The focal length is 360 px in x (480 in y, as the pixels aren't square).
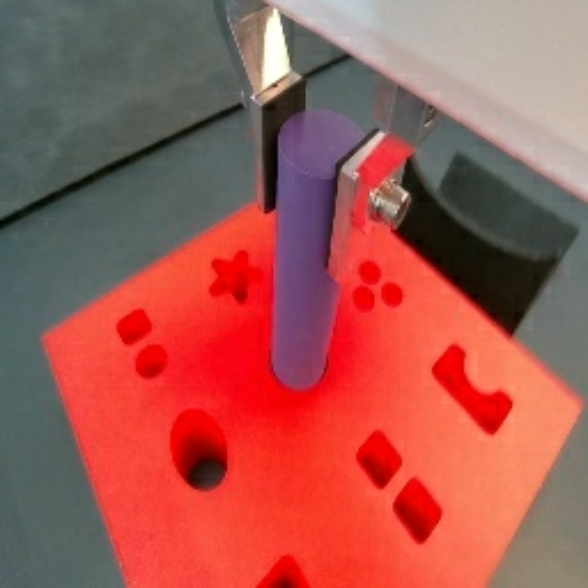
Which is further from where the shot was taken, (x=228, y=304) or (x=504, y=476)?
(x=228, y=304)

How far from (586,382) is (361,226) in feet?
0.857

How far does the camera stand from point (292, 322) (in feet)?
0.540

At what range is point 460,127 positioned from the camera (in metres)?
0.459

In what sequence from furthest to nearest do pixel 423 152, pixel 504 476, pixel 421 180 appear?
pixel 423 152
pixel 421 180
pixel 504 476

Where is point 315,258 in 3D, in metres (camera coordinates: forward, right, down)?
(0.139, 0.011, -0.011)

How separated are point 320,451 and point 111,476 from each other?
4.09 inches

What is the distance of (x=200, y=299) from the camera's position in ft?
0.743

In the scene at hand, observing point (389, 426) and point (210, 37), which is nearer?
point (389, 426)

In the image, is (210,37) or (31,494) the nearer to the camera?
(31,494)

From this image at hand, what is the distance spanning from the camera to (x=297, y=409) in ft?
0.633

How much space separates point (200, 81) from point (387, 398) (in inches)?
14.78

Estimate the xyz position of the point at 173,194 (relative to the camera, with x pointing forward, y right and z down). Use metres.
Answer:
(0.375, -0.119, -0.080)

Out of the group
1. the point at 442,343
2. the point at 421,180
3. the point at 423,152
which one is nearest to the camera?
the point at 442,343

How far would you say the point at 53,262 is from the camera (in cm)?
32.1

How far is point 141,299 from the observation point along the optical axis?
22.4 centimetres

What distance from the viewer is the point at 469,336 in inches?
8.72

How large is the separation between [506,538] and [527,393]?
66 millimetres

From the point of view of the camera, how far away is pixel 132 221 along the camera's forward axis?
0.352 meters

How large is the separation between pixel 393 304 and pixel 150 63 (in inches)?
13.73

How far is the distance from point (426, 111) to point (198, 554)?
0.160m

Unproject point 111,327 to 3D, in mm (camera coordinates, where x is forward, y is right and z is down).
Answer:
(215, -105, 14)

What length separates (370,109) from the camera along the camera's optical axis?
47.6cm
